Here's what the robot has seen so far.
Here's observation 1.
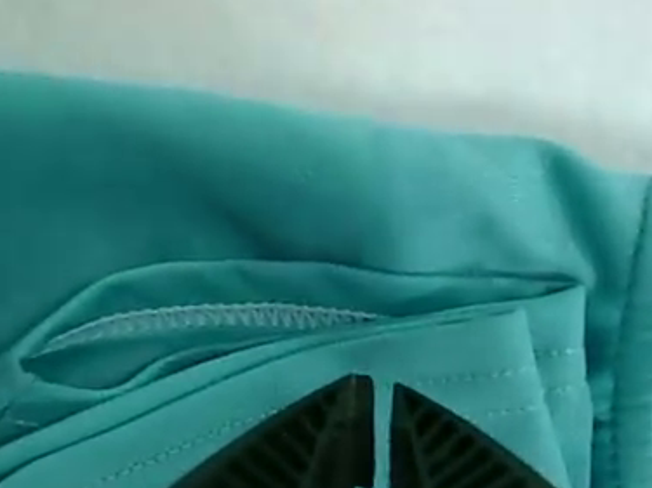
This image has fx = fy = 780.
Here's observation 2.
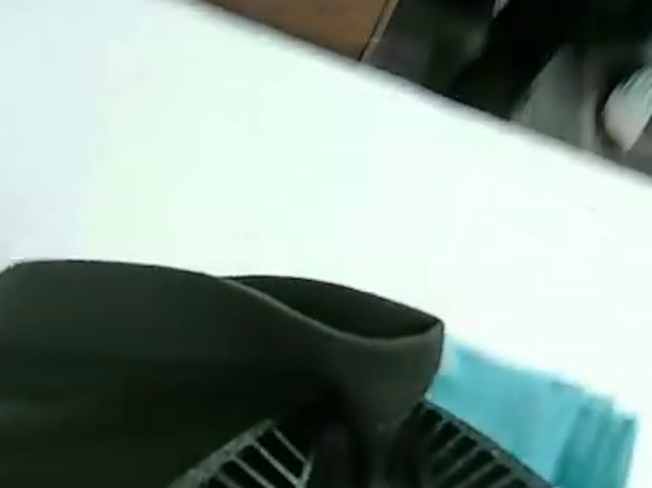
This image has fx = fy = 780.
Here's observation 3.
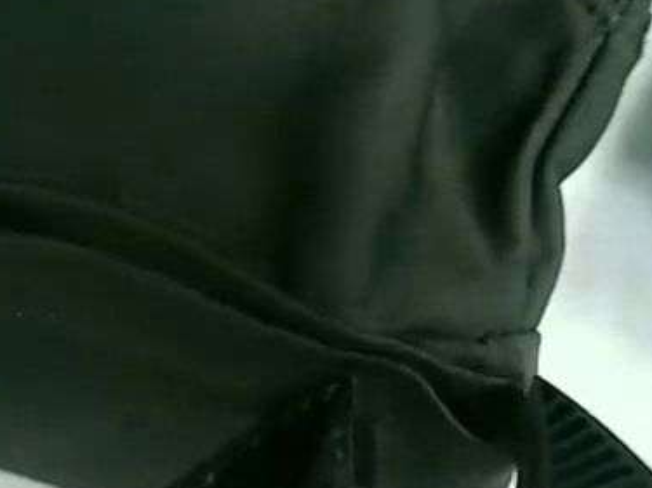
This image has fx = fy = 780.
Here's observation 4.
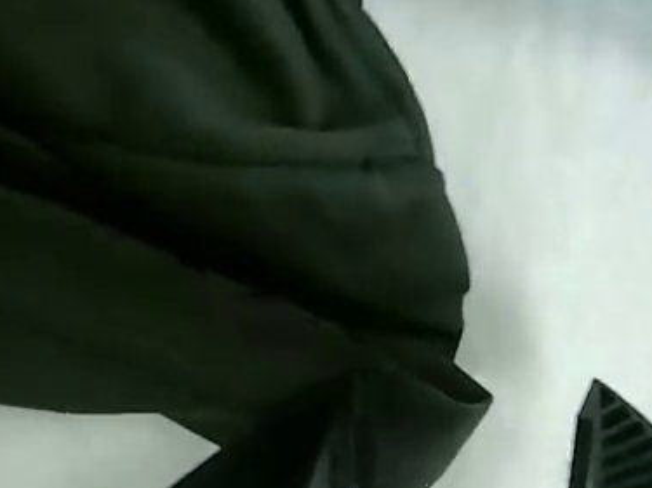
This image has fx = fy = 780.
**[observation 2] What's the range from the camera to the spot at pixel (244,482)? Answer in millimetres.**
108 mm

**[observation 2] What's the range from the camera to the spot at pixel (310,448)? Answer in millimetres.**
118 mm

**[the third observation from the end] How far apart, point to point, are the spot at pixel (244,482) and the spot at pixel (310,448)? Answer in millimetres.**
13 mm

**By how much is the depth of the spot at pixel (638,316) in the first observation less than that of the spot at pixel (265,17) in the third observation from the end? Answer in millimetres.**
1226 mm

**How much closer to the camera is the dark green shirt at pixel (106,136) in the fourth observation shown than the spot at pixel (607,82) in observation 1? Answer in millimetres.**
21 mm

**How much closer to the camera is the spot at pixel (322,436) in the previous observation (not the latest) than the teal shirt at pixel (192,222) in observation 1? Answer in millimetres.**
23 mm

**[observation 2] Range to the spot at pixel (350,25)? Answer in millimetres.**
1325 mm

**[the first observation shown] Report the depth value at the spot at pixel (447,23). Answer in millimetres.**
142 mm

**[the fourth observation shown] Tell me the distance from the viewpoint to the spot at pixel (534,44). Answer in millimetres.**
122 mm

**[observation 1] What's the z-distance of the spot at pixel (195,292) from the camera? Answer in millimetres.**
139 mm

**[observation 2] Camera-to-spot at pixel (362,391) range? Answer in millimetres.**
128 mm

